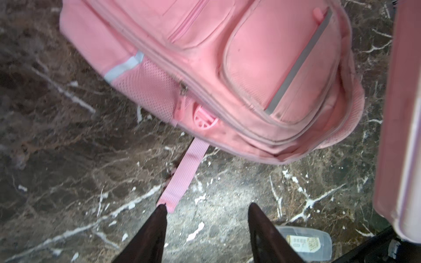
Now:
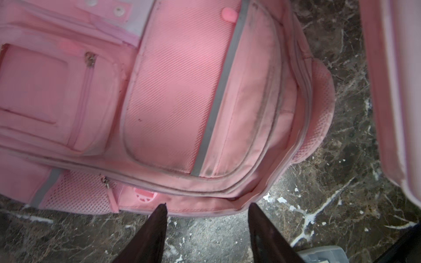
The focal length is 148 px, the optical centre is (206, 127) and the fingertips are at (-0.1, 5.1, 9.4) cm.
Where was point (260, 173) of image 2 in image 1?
[299, 142]
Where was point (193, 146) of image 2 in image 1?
[271, 91]
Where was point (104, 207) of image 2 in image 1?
[168, 113]
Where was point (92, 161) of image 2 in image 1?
[182, 63]
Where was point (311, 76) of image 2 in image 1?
[352, 87]
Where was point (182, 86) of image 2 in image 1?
[276, 43]
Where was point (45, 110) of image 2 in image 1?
out of view
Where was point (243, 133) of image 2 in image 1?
[307, 99]
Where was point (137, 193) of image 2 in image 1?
[197, 115]
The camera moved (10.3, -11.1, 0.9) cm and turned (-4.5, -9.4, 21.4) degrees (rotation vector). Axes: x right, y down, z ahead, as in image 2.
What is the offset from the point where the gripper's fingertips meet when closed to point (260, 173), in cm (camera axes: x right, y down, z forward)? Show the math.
Same point in image 1: (299, 142)
Lens distortion: small
With the camera's turn undone = (299, 142) rotated by (4.5, 9.4, -21.4) degrees = (334, 87)
Parallax in y = 87 - 173 = -86 px
Pixels from centre = 87 - 127 = -40 px
Depth = (focal length × move down - pixels from centre × move ahead) / parallax = (148 × (-11.1) - (-40) × 0.9) / (-86) = (-1642.8 - (-36)) / (-86) = -1606.8 / (-86) = 18.7 cm
Right of the camera ≈ 6.8 cm
Down from the camera ≈ 5.5 cm
From the fingertips = (right, down, depth) - fingertips = (6.8, 5.5, 18.7) - (-0.1, 5.1, 9.4) = (6.9, 0.4, 9.3) cm
Would the fingertips close on that exact spot? no
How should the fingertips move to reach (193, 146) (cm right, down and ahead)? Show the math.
Same point in image 1: (271, 91)
Lens distortion: small
With the camera's turn undone = (271, 91) rotated by (4.5, 9.4, -21.4) degrees = (282, 46)
Parallax in y = 46 - 146 = -100 px
Pixels from centre = 46 - 127 = -81 px
Depth = (focal length × move down - pixels from centre × move ahead) / parallax = (148 × (-11.1) - (-81) × 0.9) / (-100) = (-1642.8 - (-72.9)) / (-100) = -1569.9 / (-100) = 15.7 cm
Right of the camera = (x - centre x) × depth / focal length = (193 - 206) × 15.7 / 148 = -1.4 cm
Down from the camera = (y - centre y) × depth / focal length = (146 - 127) × 15.7 / 148 = 2.0 cm
From the fingertips = (right, down, depth) - fingertips = (-1.4, 2.0, 15.7) - (-0.1, 5.1, 9.4) = (-1.3, -3.1, 6.3) cm
Would the fingertips close on that exact spot? no
